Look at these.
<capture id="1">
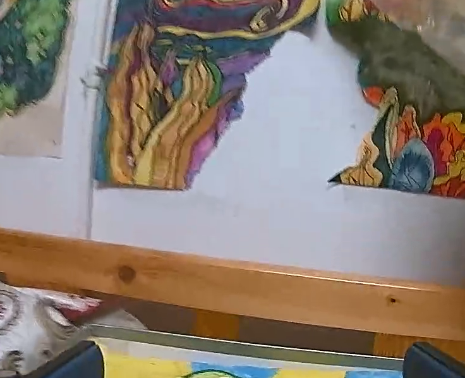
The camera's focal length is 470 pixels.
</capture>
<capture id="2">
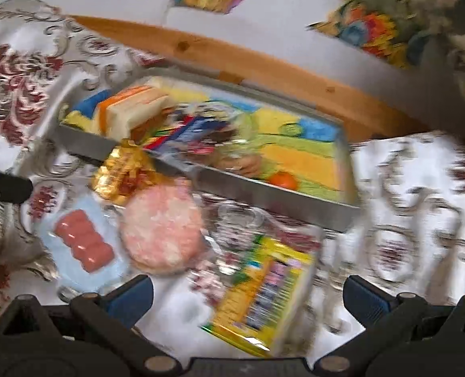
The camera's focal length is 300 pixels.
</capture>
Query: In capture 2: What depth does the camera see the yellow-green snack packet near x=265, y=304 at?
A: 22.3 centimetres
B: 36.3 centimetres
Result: A
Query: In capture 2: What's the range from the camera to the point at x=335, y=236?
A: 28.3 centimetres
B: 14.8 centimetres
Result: A
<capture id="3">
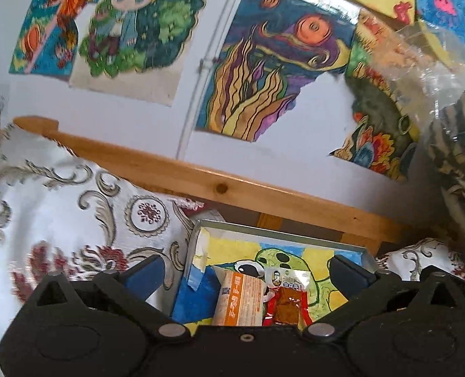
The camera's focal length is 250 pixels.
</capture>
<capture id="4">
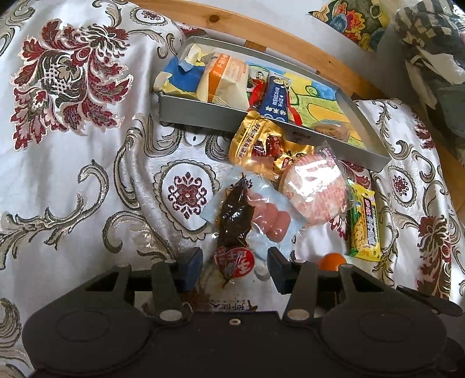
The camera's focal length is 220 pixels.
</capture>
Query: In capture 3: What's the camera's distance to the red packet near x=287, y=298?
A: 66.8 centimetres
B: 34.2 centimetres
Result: B
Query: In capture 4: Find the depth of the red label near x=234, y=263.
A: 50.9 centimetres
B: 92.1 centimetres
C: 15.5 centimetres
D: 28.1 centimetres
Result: C
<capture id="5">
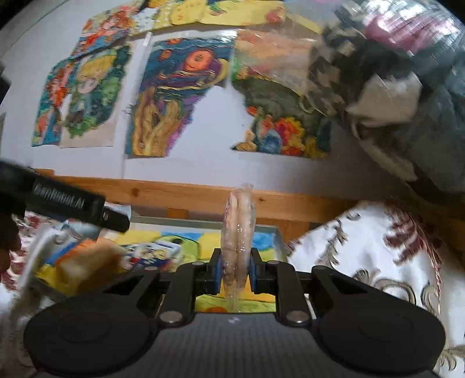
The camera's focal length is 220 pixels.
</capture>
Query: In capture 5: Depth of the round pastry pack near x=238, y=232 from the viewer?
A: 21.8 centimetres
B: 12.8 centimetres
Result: B
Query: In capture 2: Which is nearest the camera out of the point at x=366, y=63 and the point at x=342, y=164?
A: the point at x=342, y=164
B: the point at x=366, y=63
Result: A
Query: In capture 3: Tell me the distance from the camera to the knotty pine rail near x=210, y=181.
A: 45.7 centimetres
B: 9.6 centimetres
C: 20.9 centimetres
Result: A
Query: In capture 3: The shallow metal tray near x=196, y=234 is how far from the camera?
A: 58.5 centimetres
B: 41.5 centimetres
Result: B
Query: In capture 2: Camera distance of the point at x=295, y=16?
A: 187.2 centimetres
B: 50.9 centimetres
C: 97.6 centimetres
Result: B
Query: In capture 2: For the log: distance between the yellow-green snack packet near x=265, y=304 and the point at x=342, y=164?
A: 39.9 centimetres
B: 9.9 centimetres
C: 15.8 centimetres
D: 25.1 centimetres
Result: D
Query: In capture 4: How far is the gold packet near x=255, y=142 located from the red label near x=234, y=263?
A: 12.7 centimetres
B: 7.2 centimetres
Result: A
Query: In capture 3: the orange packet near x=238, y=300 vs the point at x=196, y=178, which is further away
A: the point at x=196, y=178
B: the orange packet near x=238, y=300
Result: A
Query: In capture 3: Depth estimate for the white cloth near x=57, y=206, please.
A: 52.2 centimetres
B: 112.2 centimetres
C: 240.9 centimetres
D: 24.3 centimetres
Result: D
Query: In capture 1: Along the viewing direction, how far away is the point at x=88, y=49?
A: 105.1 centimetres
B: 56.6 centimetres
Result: B
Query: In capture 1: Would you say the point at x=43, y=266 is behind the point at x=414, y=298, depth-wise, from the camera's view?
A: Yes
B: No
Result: A
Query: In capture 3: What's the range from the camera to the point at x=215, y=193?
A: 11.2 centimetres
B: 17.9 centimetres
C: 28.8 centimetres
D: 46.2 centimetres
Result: D
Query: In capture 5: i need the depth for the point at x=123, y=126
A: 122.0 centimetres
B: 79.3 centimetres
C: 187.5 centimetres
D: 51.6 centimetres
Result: D
